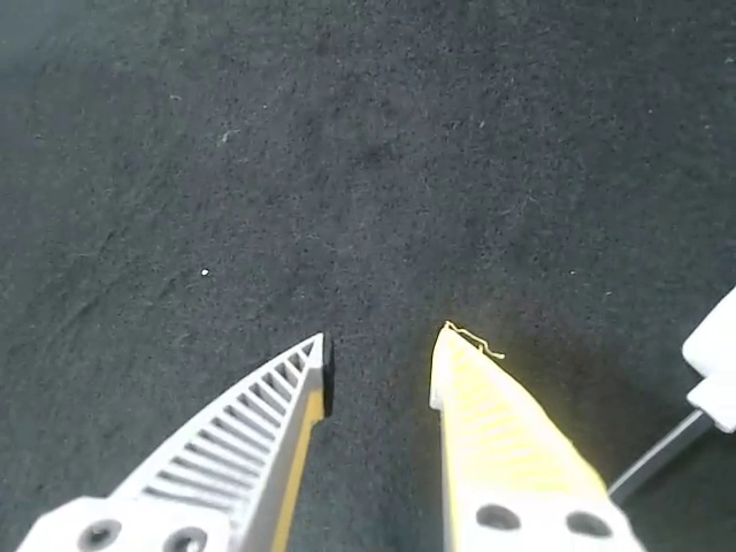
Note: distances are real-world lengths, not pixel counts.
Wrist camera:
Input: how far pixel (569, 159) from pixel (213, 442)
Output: approx. 5.0 in
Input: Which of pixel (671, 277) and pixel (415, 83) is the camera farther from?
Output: pixel (415, 83)
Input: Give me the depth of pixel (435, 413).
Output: approx. 5.8 in
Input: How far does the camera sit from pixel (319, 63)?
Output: approx. 7.6 in
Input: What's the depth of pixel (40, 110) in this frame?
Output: approx. 8.9 in
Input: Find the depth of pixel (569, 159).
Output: approx. 6.2 in
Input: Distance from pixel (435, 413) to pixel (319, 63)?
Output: approx. 5.2 in
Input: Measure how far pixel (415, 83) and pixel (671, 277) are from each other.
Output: approx. 4.0 in
